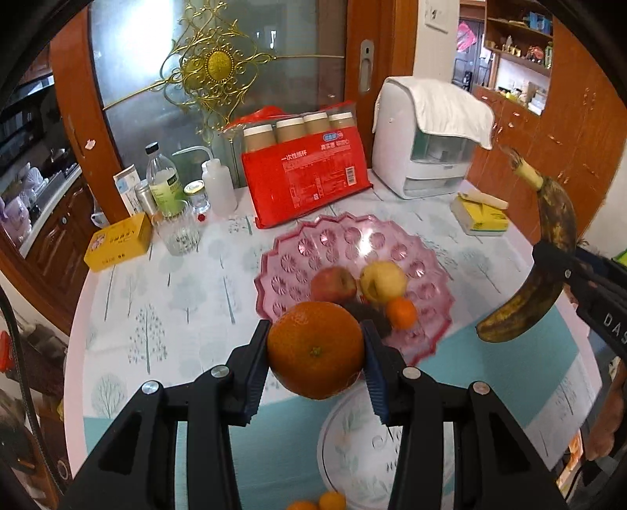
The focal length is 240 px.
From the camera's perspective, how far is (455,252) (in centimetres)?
44.5

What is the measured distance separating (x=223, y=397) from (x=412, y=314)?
0.284 m

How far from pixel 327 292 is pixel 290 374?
9.32 inches

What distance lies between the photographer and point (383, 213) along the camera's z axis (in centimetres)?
51.9

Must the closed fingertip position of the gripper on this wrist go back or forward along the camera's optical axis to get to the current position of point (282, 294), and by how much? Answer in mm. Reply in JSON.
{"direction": "forward", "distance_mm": 210}

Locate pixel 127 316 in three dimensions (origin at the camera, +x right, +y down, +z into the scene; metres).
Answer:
(-0.345, 0.094, 0.347)

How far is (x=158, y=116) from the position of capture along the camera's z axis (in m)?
0.407

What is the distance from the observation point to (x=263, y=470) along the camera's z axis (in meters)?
0.214

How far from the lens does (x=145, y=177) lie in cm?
48.4

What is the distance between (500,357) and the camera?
11.56 inches

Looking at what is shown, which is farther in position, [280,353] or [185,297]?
[185,297]

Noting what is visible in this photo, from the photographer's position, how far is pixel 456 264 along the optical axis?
423 mm

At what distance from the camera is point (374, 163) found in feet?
1.918

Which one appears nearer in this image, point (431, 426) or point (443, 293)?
point (431, 426)

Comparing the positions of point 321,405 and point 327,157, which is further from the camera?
point 327,157

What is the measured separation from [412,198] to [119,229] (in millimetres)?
724

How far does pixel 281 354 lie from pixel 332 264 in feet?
1.054

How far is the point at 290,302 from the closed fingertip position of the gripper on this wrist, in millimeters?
212

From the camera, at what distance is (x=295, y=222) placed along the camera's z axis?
0.496m

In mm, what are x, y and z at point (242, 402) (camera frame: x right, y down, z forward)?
(-22, 43, 65)

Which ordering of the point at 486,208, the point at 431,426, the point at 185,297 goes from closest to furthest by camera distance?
the point at 431,426, the point at 185,297, the point at 486,208

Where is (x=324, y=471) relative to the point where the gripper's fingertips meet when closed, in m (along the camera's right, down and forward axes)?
(0.016, 0.218, 0.085)

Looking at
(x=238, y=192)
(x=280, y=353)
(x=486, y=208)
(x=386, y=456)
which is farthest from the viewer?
(x=238, y=192)

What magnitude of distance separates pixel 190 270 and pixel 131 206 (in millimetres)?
289

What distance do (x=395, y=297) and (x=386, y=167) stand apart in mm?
366

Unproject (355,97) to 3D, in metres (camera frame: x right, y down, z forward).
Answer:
(0.112, -0.431, 0.501)

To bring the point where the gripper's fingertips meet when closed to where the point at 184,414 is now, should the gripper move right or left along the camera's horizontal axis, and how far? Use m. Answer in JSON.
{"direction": "left", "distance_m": 0.042}
